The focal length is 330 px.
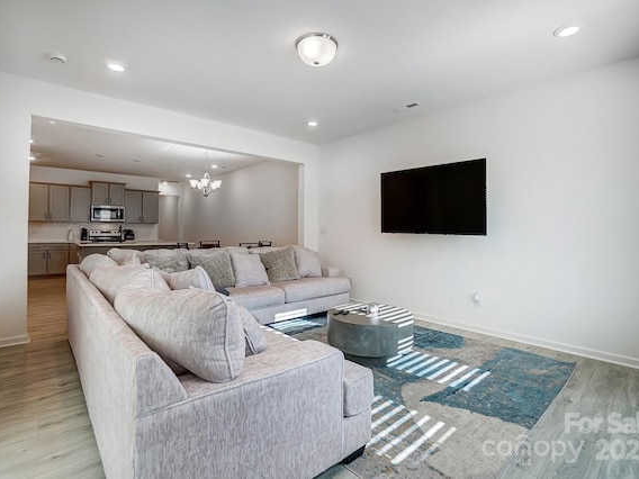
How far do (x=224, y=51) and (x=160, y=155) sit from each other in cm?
462

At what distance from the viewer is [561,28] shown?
2.52 metres

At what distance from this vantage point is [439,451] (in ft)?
5.89

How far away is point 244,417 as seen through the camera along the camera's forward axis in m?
1.26

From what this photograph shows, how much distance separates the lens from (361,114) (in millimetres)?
4420

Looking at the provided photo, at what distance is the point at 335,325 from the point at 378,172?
2.90 meters

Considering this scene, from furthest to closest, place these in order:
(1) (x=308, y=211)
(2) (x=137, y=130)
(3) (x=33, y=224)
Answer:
(3) (x=33, y=224) → (1) (x=308, y=211) → (2) (x=137, y=130)

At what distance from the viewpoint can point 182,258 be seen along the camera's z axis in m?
4.12

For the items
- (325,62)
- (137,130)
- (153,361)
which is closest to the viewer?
(153,361)

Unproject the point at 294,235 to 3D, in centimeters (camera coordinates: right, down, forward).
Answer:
(-52, -8, 679)

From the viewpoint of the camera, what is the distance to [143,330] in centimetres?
140

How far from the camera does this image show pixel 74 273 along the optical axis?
3008mm

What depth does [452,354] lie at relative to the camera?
126 inches

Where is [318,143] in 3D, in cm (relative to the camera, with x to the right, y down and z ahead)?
(-1, -173, 595)

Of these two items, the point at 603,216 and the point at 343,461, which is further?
the point at 603,216

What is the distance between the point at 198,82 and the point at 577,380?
4451 mm

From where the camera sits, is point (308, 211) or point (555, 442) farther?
point (308, 211)

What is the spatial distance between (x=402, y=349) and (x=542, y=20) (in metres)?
2.86

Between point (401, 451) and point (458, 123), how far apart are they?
3.72m

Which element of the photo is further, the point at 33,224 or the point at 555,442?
the point at 33,224

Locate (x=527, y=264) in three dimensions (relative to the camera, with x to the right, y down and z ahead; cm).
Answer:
(225, 27, 358)

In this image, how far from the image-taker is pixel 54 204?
8.01 m

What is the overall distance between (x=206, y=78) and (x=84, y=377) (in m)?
2.86
